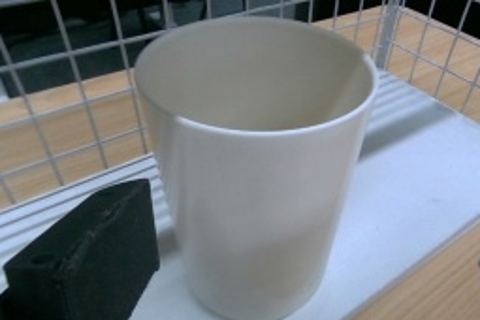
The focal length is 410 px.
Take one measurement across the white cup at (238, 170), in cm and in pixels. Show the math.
True span ≈ 6.3 cm
Opposite edges: (164, 190), (361, 138)
Apparent span = √((361 - 164)² + (190 - 138)²) = 204 px
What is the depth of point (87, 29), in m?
2.075
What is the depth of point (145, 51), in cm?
12.2
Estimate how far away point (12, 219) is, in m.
0.208
